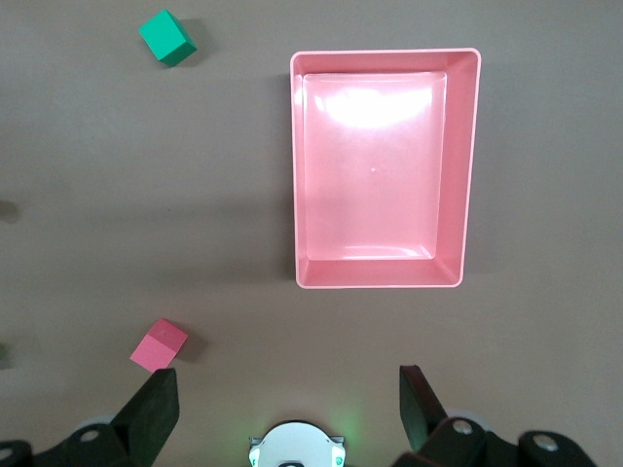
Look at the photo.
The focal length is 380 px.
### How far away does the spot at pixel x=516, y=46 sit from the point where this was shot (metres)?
~0.554 metres

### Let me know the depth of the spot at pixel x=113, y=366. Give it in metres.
~0.712 metres

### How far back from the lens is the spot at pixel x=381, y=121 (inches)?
~23.0 inches

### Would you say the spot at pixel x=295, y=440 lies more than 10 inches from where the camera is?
yes

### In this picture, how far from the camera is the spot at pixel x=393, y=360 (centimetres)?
~69.5 centimetres

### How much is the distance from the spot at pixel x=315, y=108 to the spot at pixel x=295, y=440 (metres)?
~0.589 metres

